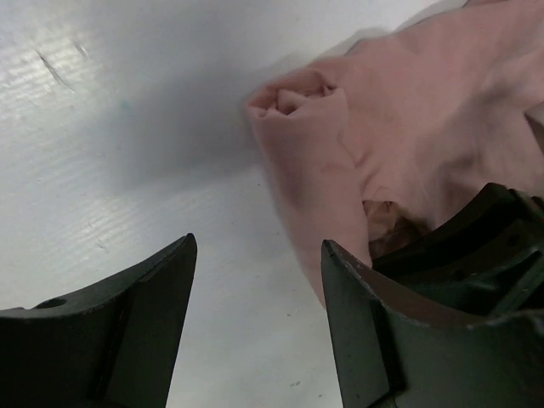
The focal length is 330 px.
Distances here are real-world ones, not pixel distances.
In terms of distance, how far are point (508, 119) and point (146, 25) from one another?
10.27 inches

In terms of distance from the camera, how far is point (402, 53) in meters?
0.208

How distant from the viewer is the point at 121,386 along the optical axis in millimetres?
80

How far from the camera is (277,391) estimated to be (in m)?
0.298

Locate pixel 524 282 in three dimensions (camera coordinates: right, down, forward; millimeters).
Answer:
(129, 39, 167)

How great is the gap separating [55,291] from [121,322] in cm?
14.5

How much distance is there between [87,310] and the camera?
0.068m

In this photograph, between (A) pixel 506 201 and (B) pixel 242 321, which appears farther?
(B) pixel 242 321

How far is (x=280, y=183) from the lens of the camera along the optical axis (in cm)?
20.4

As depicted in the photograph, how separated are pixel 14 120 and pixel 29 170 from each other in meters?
0.024

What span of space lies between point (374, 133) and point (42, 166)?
19.3 cm

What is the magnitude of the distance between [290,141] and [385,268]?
11.6 centimetres

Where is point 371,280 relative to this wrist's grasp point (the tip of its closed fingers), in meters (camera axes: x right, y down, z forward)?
(0.035, 0.004, -0.054)

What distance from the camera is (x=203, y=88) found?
178 millimetres

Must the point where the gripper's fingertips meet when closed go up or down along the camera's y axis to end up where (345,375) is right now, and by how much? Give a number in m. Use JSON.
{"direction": "down", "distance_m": 0.034}

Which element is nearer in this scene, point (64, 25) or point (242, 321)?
point (64, 25)

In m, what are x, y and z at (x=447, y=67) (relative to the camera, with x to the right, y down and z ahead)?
(0.116, -0.091, 0.216)

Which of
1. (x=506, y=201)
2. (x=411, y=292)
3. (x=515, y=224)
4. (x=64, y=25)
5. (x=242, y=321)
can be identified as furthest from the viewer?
(x=242, y=321)

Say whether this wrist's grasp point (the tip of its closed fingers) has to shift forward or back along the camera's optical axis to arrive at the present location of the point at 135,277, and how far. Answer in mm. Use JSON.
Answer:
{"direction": "back", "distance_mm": 54}

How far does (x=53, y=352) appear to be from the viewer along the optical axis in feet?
0.181

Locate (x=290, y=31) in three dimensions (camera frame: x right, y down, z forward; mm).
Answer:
(11, -97, 182)

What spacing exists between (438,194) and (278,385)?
21.3cm

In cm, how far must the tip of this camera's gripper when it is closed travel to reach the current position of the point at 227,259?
8.2

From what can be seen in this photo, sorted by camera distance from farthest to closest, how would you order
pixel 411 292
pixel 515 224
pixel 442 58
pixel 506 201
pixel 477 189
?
pixel 477 189 > pixel 442 58 > pixel 506 201 > pixel 515 224 > pixel 411 292

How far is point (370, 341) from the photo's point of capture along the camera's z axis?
0.252 ft

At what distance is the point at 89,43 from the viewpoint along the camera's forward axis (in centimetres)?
15.2

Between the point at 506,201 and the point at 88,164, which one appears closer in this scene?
the point at 88,164
